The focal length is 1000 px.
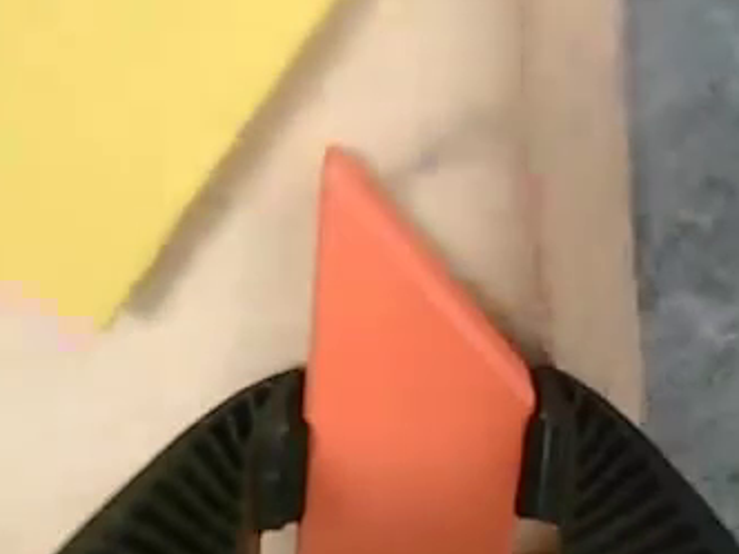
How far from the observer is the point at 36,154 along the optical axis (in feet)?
0.354

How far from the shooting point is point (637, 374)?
133 millimetres

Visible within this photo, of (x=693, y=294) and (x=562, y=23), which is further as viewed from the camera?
(x=693, y=294)

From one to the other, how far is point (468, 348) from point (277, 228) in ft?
0.086

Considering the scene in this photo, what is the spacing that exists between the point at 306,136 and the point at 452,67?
0.060ft

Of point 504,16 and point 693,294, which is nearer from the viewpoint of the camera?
point 504,16

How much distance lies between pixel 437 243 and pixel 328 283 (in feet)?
0.052

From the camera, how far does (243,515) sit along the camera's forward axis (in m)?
0.102

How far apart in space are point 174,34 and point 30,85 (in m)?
0.015

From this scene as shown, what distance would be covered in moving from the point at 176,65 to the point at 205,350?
0.037m

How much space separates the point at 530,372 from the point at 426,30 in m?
0.045

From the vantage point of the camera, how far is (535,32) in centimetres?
10.7

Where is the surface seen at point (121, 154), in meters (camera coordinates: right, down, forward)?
(-0.026, -0.013, 0.108)

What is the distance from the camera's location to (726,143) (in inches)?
4.67

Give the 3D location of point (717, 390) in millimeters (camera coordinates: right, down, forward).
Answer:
(48, 16, 136)

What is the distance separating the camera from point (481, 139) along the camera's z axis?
11.5 centimetres

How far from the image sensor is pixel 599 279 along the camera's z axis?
4.83 inches

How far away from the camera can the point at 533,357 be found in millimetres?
130

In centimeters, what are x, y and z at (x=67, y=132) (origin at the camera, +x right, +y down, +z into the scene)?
(-3.1, -1.5, 10.7)

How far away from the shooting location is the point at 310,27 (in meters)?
0.103
